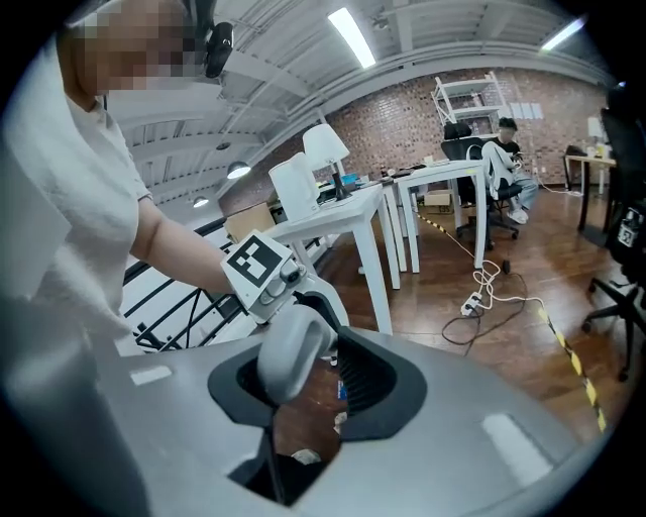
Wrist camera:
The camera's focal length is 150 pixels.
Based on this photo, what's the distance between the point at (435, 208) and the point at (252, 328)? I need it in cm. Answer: 296
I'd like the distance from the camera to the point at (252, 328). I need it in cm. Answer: 131
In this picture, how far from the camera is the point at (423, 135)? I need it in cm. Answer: 214
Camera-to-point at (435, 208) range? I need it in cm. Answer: 206
